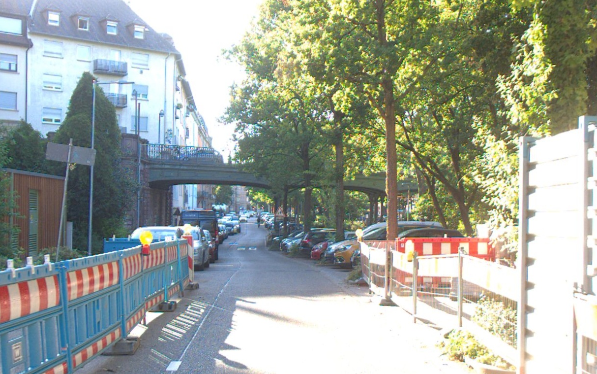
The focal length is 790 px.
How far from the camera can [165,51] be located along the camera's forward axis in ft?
253

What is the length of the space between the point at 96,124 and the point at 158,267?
25.8m

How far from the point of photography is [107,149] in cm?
3726

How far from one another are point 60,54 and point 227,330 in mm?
65631

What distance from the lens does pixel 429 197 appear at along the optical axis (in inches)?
2274

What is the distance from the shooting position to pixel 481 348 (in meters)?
8.53

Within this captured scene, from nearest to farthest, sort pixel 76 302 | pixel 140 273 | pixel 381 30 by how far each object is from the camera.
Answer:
1. pixel 76 302
2. pixel 140 273
3. pixel 381 30

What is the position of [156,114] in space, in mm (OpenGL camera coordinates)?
(-13895, 6736, -77270)

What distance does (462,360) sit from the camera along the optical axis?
8727 mm

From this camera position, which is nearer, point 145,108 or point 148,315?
point 148,315

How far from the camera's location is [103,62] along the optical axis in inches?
2910

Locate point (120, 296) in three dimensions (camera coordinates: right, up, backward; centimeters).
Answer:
(-205, -120, -909)

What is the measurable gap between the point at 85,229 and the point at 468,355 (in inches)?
1175

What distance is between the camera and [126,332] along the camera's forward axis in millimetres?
9251

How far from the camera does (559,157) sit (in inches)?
265

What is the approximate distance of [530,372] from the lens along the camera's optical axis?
7.29 metres

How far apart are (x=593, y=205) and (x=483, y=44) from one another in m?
16.2

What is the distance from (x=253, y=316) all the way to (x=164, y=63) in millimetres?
68017

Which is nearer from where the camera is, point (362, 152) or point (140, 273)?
point (140, 273)

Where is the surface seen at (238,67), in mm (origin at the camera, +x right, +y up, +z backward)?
(-2661, 4995, -35145)

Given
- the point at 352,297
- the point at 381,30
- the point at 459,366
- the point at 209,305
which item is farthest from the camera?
the point at 381,30

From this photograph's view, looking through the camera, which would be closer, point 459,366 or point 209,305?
point 459,366

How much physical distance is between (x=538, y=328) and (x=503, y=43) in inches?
576
